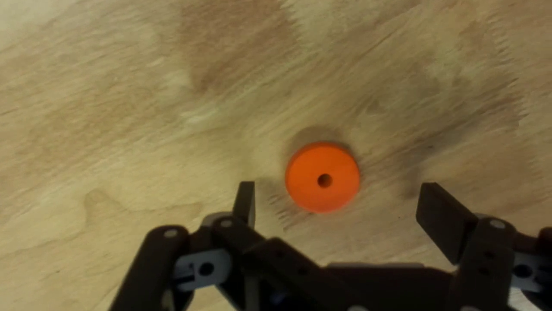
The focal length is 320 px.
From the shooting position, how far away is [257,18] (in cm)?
14.6

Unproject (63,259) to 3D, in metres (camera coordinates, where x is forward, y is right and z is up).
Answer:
(0.185, -0.124, -0.060)

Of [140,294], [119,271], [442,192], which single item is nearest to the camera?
[140,294]

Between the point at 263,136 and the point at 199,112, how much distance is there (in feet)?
0.11

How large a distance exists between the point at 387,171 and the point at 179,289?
11.4 centimetres

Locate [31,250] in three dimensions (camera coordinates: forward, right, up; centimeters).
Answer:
(18.3, -14.2, -5.4)

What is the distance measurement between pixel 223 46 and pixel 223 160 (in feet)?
0.18

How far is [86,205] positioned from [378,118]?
0.16 meters

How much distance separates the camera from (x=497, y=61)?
14.9 centimetres

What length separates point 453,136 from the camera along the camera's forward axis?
16.0 centimetres

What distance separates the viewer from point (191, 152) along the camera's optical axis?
16.5 cm

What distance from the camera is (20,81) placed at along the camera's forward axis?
15.7cm

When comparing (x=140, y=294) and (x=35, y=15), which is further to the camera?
(x=35, y=15)

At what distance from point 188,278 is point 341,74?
0.11 meters

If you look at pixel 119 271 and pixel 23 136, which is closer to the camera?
pixel 23 136

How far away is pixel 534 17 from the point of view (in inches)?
5.65

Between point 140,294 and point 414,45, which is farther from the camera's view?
point 414,45

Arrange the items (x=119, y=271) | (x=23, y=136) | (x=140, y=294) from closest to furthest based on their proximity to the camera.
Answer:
1. (x=140, y=294)
2. (x=23, y=136)
3. (x=119, y=271)

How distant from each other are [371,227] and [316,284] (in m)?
0.10

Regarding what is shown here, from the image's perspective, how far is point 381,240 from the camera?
177mm

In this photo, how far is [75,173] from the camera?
169 millimetres

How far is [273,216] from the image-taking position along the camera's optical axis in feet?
0.57

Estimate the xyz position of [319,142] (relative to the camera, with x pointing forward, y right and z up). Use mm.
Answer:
(161, 22, 7)
